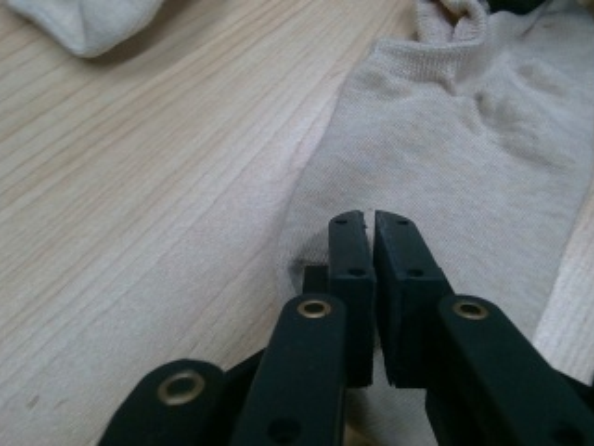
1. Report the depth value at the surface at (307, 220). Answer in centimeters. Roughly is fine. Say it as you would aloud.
Eleven centimetres
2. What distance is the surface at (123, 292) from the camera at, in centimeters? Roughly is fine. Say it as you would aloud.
Eleven centimetres
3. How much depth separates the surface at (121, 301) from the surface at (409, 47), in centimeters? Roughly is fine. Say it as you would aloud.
Two centimetres
